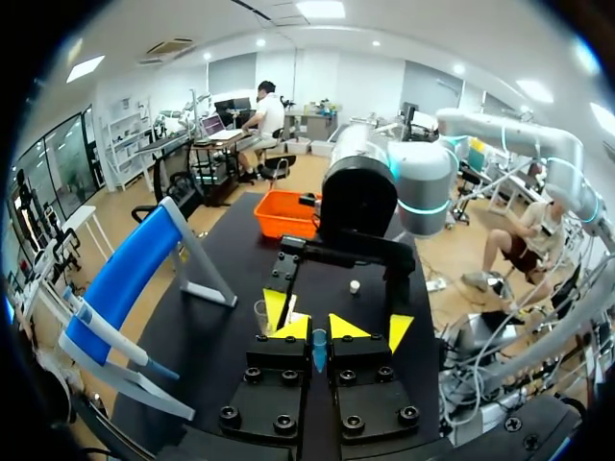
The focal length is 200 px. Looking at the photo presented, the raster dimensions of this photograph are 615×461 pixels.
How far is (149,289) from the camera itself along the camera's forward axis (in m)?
1.205

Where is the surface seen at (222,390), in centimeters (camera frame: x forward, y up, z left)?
(27.9, -28.7, 18.1)

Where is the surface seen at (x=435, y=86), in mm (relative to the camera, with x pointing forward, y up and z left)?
(3380, 3856, -2964)

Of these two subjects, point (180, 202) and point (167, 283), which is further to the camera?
point (167, 283)

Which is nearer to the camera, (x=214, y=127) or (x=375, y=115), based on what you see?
(x=214, y=127)

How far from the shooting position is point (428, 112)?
389.7 centimetres

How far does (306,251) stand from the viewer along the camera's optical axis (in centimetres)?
19.5

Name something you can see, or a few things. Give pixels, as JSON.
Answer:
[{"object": "pipette", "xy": [318, 353]}]

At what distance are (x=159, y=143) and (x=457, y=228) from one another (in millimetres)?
4267

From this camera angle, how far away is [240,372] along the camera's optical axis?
317 millimetres

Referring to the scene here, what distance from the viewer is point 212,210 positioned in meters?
2.050

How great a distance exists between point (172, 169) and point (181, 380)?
129.0 centimetres

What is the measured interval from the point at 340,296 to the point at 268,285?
1.120 feet

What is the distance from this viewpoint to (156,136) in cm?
308.4

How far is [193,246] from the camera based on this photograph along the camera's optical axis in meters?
0.321

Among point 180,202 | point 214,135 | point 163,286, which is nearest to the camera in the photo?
point 180,202

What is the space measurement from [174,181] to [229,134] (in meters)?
0.957

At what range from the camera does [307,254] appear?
0.198 m
